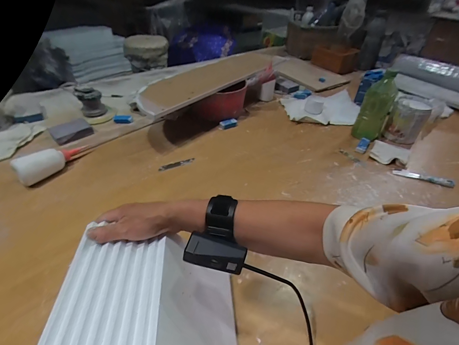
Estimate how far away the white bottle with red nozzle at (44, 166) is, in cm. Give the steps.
Opposite edges: (14, 171), (88, 146)
Physical size ≈ 18.9 cm
Apparent size = √((88 - 14)² + (171 - 146)²) = 78 px
Focal length ≈ 260 px
Depth = focal length · physical size / apparent size = 260 · 18.9 / 78 = 63.0 cm
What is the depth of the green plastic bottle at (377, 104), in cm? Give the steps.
Opposite edges: (389, 68), (359, 139)
Physical size ≈ 23.4 cm
Apparent size = √((389 - 359)² + (139 - 68)²) = 77 px
Depth = focal length · physical size / apparent size = 260 · 23.4 / 77 = 79.0 cm
